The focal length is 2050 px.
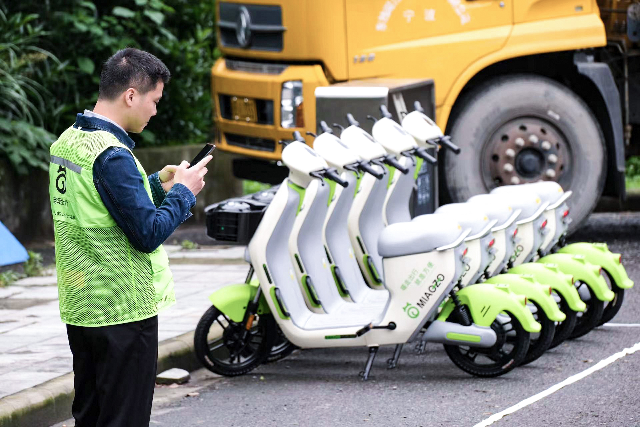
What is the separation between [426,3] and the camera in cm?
1603

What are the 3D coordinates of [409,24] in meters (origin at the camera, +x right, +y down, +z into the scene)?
(0.70, -1.48, 16.09)

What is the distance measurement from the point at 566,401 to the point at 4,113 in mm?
10190

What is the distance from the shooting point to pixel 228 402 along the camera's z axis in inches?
397

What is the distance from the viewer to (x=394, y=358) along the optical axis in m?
10.8

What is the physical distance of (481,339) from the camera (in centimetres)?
1013

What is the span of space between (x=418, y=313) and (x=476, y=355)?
534 millimetres

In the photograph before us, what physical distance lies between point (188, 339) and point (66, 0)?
33.5ft

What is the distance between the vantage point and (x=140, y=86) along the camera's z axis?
643cm

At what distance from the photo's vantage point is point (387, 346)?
1206cm

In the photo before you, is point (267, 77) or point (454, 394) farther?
point (267, 77)

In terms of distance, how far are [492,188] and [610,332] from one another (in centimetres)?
441

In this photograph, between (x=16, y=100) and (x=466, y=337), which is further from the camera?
(x=16, y=100)

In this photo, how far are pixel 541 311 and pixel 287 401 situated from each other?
4.61 ft

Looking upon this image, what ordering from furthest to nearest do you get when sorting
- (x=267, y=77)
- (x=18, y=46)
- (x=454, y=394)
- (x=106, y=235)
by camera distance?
(x=18, y=46), (x=267, y=77), (x=454, y=394), (x=106, y=235)

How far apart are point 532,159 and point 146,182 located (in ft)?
33.2

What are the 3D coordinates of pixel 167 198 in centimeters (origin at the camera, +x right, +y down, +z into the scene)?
(-49, -5, 653)

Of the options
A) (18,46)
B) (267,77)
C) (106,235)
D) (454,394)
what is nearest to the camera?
(106,235)

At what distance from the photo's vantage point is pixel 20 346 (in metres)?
11.3

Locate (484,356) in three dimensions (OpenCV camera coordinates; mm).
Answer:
(884, 766, 11025)

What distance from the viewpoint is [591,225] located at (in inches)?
800

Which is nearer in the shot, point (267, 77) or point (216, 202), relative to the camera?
point (267, 77)

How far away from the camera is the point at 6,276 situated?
50.5 ft
